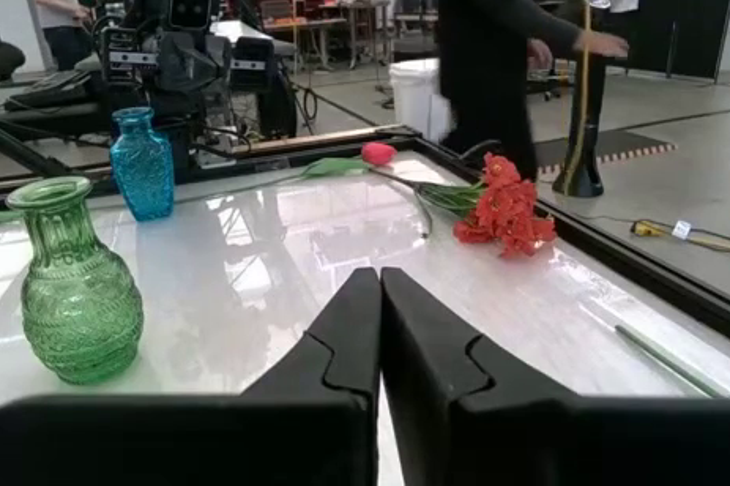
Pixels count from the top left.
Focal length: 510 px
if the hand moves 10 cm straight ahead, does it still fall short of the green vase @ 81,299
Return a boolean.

true

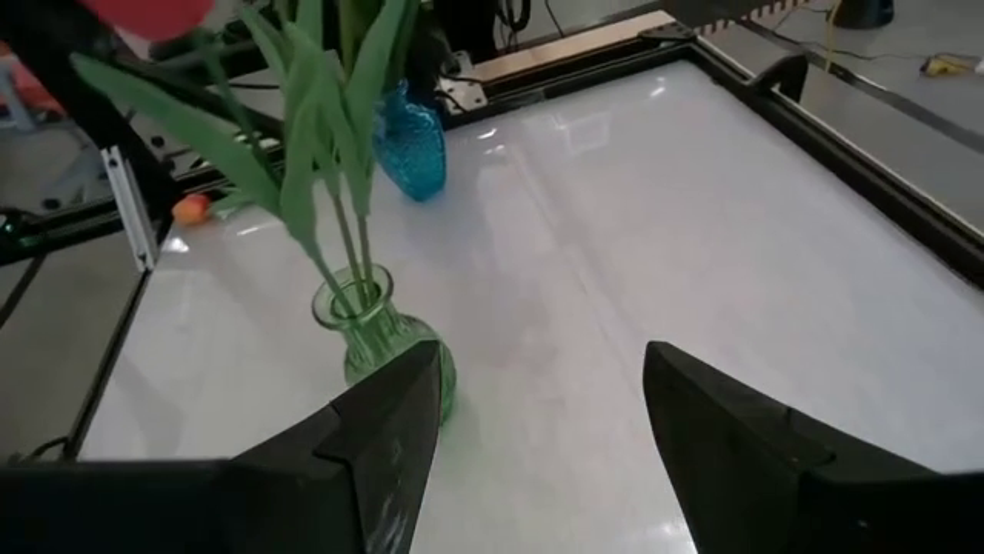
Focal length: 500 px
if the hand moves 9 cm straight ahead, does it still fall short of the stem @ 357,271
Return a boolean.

true

